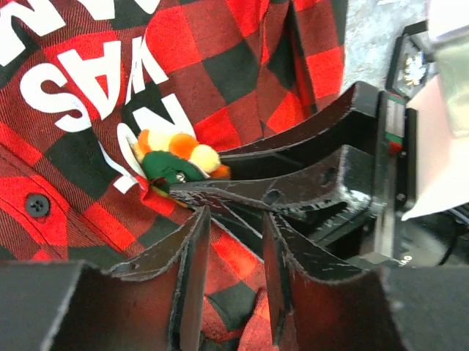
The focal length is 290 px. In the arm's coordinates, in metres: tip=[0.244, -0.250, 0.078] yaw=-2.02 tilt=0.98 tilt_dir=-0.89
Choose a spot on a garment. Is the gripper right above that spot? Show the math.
Garment: pixel (230, 72)
Where the gripper would land: (220, 209)
Offset right in the picture ≈ 0.030 m
Offset up in the picture ≈ 0.093 m
Picture right, in the arm's axes = (cos(yaw), sin(yaw)) = (cos(-2.02), sin(-2.02)) = (-0.434, -0.901)
Picture up, in the arm's axes = (-sin(yaw), cos(yaw)) = (0.901, -0.434)
Move = offset right × picture right + offset up × picture up = 0.030 × (-0.434, -0.901) + 0.093 × (0.901, -0.434) = (0.071, -0.067) m
Goal = tip + move = (0.244, -0.250) + (0.071, -0.067) = (0.315, -0.317) m
Distance to move = √(0.071² + (-0.067)²) = 0.098 m
Lined up (within 0.02 m)? 0.098 ≥ 0.02, so no
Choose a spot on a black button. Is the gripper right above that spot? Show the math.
Black button: pixel (38, 205)
Where the gripper would land: (220, 209)
Offset right in the picture ≈ -0.088 m
Offset up in the picture ≈ 0.003 m
Picture right, in the arm's axes = (cos(yaw), sin(yaw)) = (cos(-2.02), sin(-2.02)) = (-0.434, -0.901)
Picture up, in the arm's axes = (-sin(yaw), cos(yaw)) = (0.901, -0.434)
Move = offset right × picture right + offset up × picture up = -0.088 × (-0.434, -0.901) + 0.003 × (0.901, -0.434) = (0.041, 0.078) m
Goal = tip + move = (0.244, -0.250) + (0.041, 0.078) = (0.285, -0.172) m
Distance to move = √(0.041² + 0.078²) = 0.088 m
Lined up (within 0.02 m)? 0.088 ≥ 0.02, so no
